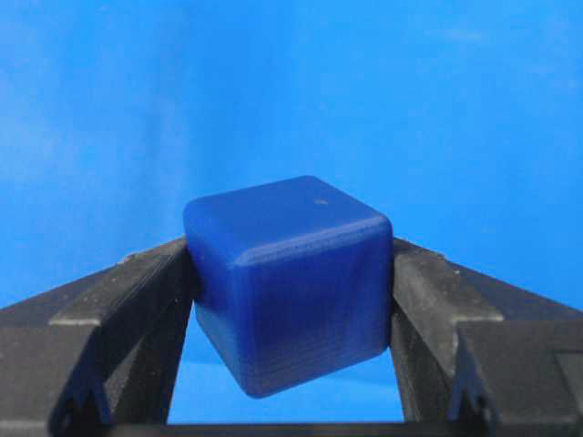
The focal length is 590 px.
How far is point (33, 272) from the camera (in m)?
0.32
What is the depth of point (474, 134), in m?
0.35
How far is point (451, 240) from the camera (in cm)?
32.9
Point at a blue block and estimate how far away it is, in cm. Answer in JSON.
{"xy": [291, 281], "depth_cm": 12.3}
